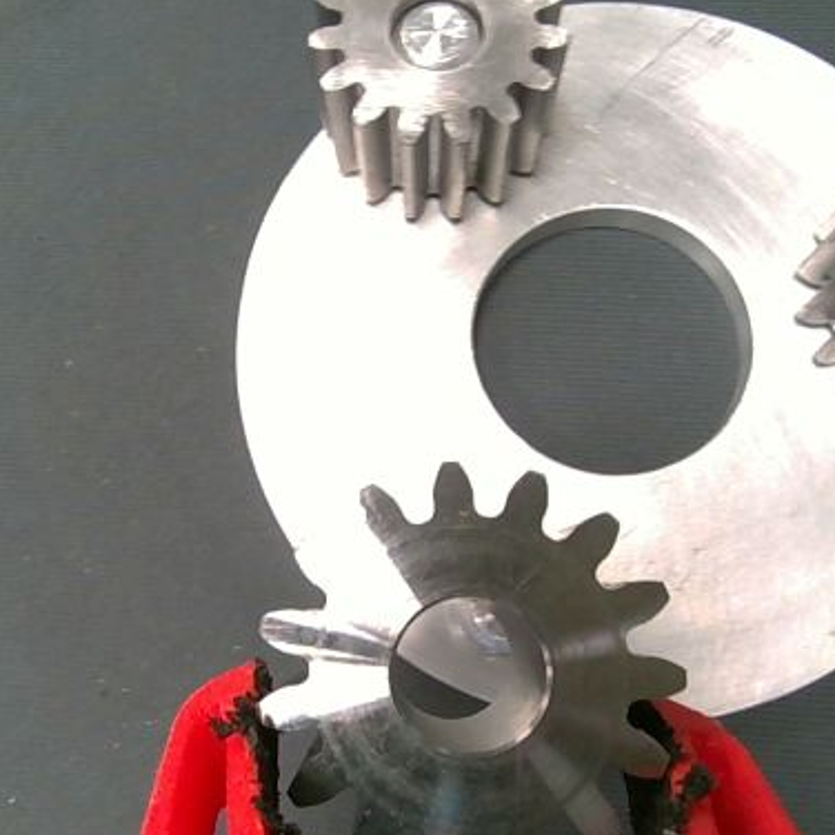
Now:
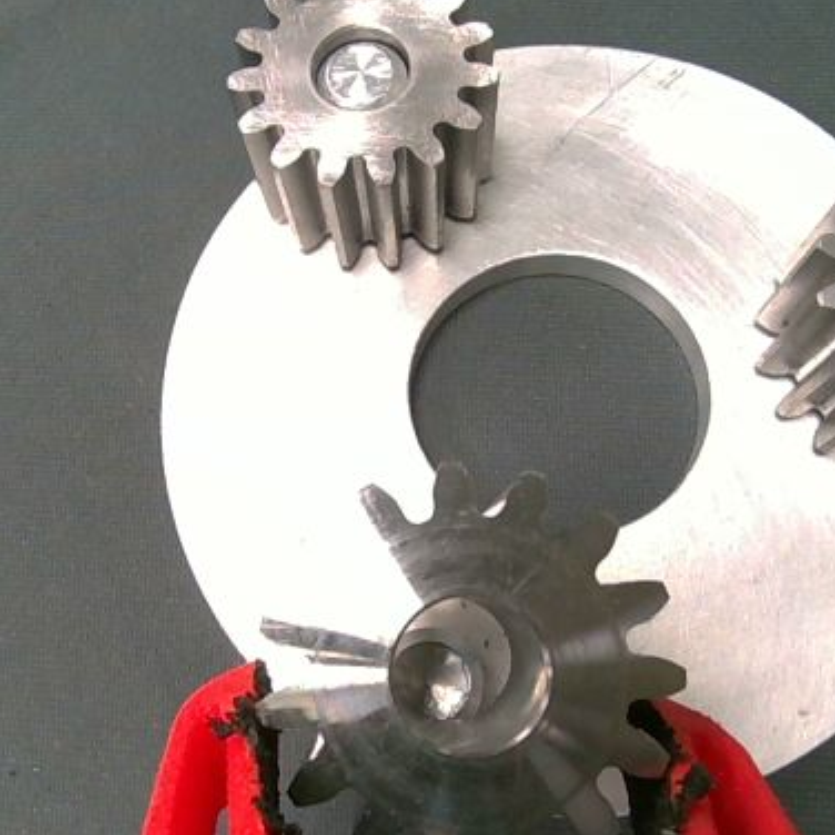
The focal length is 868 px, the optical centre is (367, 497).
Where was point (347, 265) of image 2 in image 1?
[412, 217]
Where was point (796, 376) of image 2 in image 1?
[833, 326]
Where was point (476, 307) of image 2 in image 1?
[532, 257]
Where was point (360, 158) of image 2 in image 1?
[438, 117]
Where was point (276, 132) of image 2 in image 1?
[357, 90]
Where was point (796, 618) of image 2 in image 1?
[828, 548]
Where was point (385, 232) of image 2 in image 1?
[453, 186]
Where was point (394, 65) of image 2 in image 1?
[468, 25]
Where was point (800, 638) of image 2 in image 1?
[832, 567]
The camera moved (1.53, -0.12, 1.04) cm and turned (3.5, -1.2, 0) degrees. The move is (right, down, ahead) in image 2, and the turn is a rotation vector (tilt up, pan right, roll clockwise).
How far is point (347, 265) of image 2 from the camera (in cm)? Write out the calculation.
Same point in image 1: (412, 217)
Lens distortion: small
Without the rotation = (412, 217) rotated by (-3.5, 1.2, 0) degrees = (429, 274)
Shift in x = 429 - 347 = 82 px
Pixels from centre = 429 - 367 = 62 px
Depth = (focal length * move right - pixels from centre * move ahead) / shift = (868 * 1.53 - 62 * 1.04) / 82 = (1328.04 - 64.48) / 82 = 1263.56 / 82 = 15.4 cm
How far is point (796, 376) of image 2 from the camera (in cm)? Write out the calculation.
Same point in image 1: (833, 326)
Lens distortion: small
Without the rotation = (833, 326) rotated by (-3.5, 1.2, 0) degrees = (852, 379)
Shift in x = 852 - 796 = 56 px
Pixels from centre = 852 - 367 = 485 px
Depth = (focal length * move right - pixels from centre * move ahead) / shift = (868 * 1.53 - 485 * 1.04) / 56 = (1328.04 - 504.4) / 56 = 823.64 / 56 = 14.7 cm
